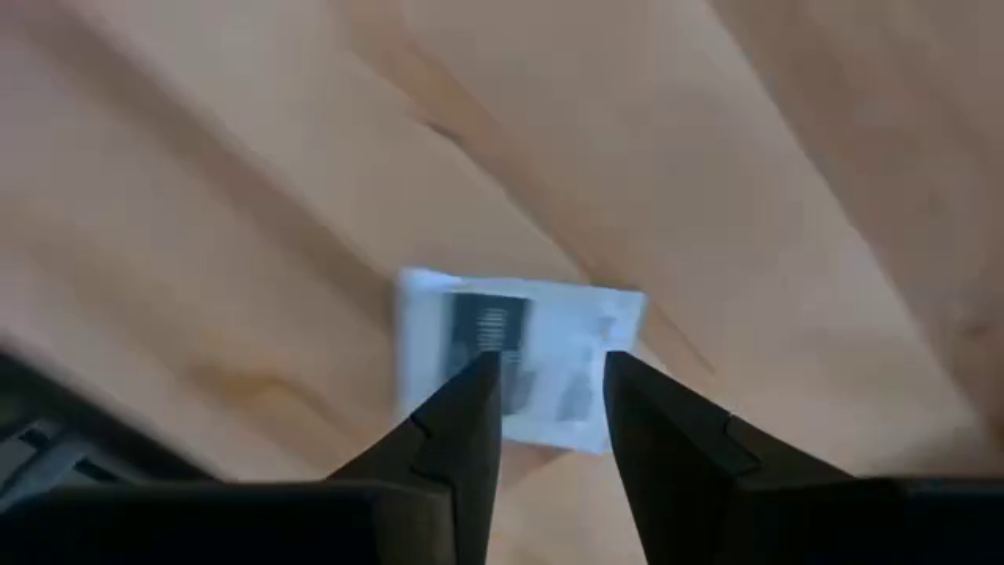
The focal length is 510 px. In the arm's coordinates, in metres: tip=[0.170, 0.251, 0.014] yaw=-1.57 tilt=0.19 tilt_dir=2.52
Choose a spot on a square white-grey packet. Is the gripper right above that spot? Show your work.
Square white-grey packet: at (552, 324)
Spot straight below the gripper: (564, 307)
Error right in the picture ≈ -0.002 m
Error up in the picture ≈ -0.005 m
Picture right, in the arm's axes = (cos(yaw), sin(yaw)) = (cos(-1.57), sin(-1.57)) = (0.001, -1.000)
Picture up, in the arm's axes = (-sin(yaw), cos(yaw)) = (1.000, 0.001)
Move = error right * picture right + error up * picture up = -0.002 * (0.001, -1.000) + (-0.005) * (1.000, 0.001) = (-0.005, 0.002) m
Target = tip + move = (0.170, 0.251) + (-0.005, 0.002) = (0.165, 0.253) m
Distance to move = sqrt((-0.005)^2 + 0.002^2) = 0.005 m
Lined up (within 0.02 m)? 0.005 < 0.02, so yes
